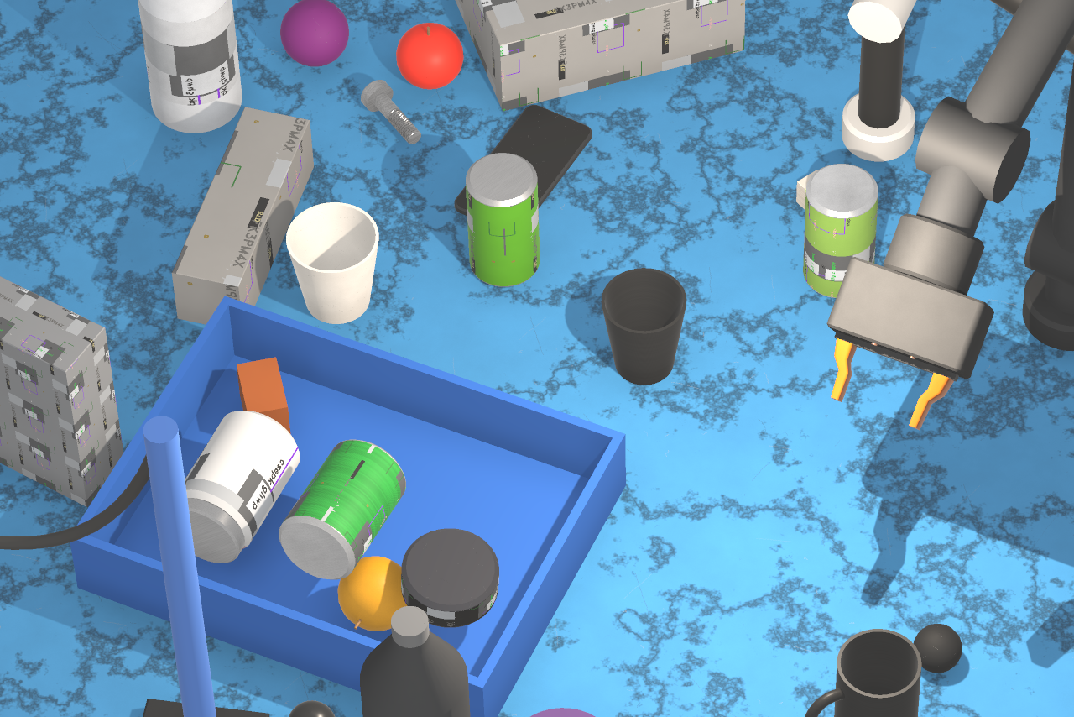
[request] 0.1 m of clearance, enough for the cup at pixel x=643, y=323?
[reply] Yes
[request] If you measured the cup at pixel x=643, y=323 with a tape, what would you get along its longest side? Reply in plain English.
[reply] The length of the cup at pixel x=643, y=323 is about 0.1 m.
[request] How far is it from the bolt at pixel x=383, y=103 over to the cup at pixel x=643, y=323? Reply in plain English.
[reply] The 3D distance between the bolt at pixel x=383, y=103 and the cup at pixel x=643, y=323 comes to 0.4 m.
